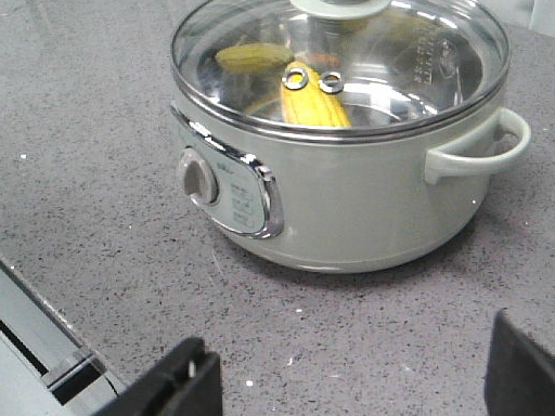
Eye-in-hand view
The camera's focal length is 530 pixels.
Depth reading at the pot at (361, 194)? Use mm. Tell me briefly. The depth of the pot is 327 mm.
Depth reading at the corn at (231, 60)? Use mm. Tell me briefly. The depth of the corn at (231, 60) is 414 mm.
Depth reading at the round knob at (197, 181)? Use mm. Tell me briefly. The depth of the round knob at (197, 181) is 357 mm.
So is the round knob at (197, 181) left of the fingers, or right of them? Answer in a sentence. Relative to the gripper, the round knob at (197, 181) is on the left.
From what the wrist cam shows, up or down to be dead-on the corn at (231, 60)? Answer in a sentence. Pointing the TCP at the corn at (231, 60) means moving it in the image up.
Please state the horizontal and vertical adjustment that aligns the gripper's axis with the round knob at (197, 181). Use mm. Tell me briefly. Shift 100 mm left and 27 mm down.
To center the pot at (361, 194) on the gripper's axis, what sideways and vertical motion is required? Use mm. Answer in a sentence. It's 8 mm right and 26 mm down in the gripper's frame.
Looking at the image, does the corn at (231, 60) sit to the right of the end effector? no
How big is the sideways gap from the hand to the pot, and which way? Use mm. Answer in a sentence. I need to move sideways to line up with the pot, and the move is 8 mm right.
